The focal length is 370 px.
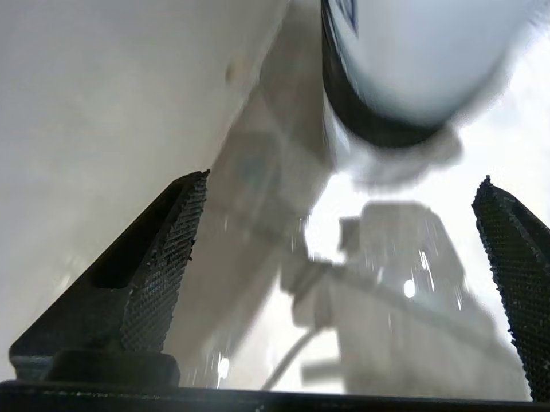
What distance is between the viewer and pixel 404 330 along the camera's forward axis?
276mm

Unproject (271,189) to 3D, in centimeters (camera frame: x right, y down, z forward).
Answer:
(-0.2, -1.4, 30.2)

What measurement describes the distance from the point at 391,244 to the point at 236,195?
0.131 metres

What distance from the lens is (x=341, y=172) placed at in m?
0.295

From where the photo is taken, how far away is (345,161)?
29.3 cm

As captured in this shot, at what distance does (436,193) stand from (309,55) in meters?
0.155

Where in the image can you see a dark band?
(386,133)

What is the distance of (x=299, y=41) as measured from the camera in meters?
0.310

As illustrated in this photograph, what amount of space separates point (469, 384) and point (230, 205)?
232 millimetres

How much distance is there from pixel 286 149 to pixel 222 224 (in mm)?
80

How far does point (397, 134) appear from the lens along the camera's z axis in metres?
0.147

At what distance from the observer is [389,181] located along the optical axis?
0.949 ft

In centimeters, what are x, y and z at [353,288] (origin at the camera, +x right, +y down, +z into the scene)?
(6.2, 6.4, 28.5)

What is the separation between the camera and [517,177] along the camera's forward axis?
0.275m

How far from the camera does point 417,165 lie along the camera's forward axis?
288mm
